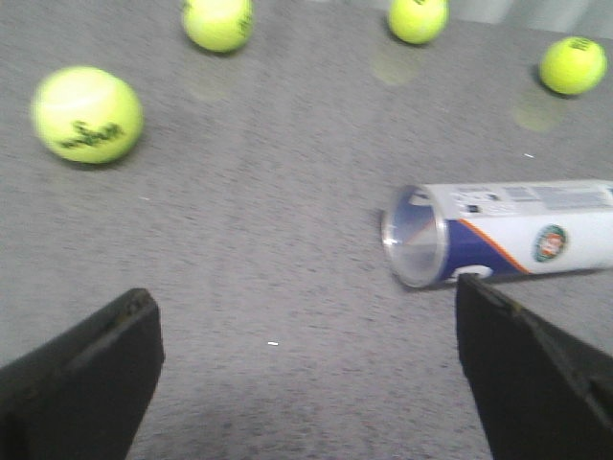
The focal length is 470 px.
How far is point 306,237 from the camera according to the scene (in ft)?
1.186

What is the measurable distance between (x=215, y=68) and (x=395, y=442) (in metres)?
0.358

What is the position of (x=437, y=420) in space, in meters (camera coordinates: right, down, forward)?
(0.082, 0.133, 0.299)

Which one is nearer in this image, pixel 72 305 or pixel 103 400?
pixel 103 400

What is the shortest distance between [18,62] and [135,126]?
148 mm

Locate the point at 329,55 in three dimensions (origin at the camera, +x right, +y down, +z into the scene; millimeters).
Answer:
(24, -170, 521)

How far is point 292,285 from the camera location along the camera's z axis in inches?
13.10

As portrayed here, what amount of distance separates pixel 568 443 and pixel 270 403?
233 millimetres

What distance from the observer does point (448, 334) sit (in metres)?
0.339

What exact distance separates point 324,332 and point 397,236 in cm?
10.6

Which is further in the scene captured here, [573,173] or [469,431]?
[573,173]

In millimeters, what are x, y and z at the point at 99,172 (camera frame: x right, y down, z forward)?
(-155, -27, 352)

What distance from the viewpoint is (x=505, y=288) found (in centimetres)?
37.7

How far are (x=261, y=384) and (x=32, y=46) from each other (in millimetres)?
355

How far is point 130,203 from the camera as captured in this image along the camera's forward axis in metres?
0.342

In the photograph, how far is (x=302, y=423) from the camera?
0.913 ft

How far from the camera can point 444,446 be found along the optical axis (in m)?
0.290

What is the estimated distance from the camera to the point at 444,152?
464 mm

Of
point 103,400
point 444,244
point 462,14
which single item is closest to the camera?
point 103,400

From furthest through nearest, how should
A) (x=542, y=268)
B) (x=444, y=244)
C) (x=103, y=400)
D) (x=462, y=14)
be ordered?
(x=462, y=14), (x=542, y=268), (x=444, y=244), (x=103, y=400)

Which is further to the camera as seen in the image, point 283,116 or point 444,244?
point 283,116

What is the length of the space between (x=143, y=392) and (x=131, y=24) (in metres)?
0.460

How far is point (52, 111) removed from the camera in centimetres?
31.1
